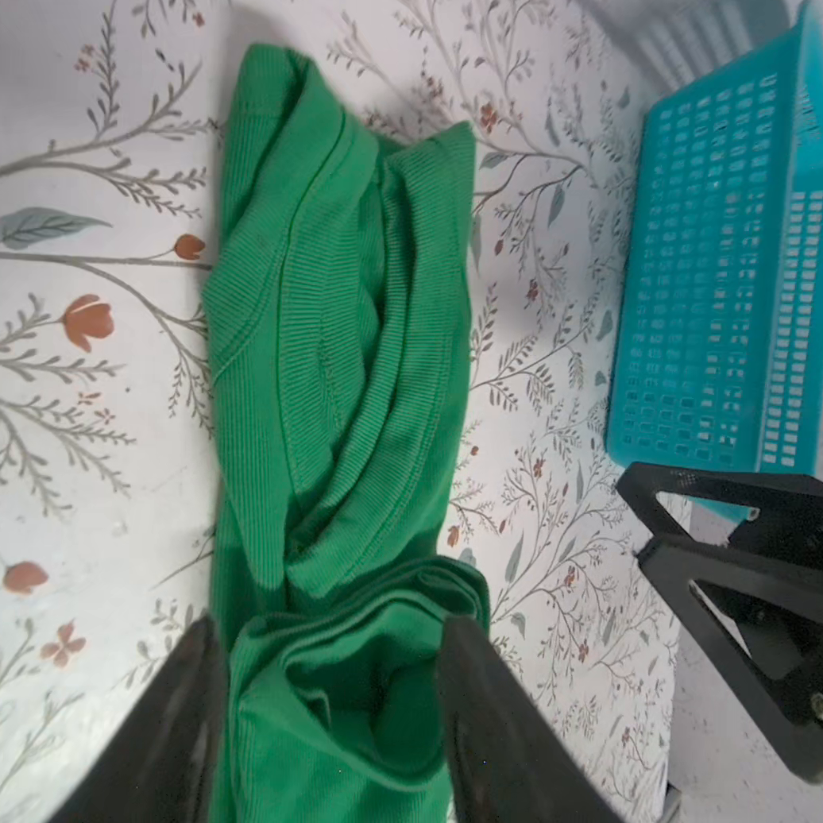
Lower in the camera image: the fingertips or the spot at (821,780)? The spot at (821,780).
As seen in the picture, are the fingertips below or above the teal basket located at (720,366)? Below.
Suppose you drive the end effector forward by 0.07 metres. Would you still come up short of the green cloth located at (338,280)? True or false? True.
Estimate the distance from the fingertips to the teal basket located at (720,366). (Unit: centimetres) About 36.8 centimetres.
